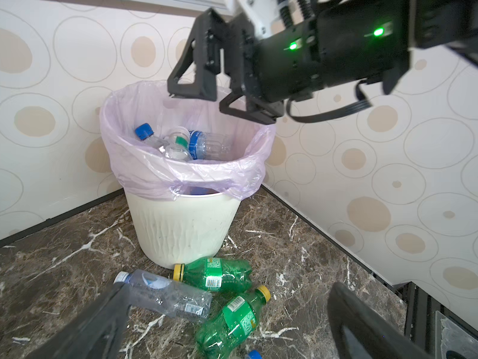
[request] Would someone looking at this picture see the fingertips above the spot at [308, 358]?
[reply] Yes
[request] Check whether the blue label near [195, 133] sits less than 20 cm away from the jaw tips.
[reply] No
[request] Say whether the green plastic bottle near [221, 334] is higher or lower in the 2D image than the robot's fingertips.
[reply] Lower
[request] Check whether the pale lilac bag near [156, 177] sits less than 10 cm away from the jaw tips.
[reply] No
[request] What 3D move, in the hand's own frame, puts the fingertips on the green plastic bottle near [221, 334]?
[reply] Left: 0.9 cm; down: 28.1 cm; forward: 13.0 cm
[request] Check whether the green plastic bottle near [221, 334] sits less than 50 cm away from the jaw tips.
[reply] Yes
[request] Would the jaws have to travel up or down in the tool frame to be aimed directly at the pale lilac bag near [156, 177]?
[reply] Down
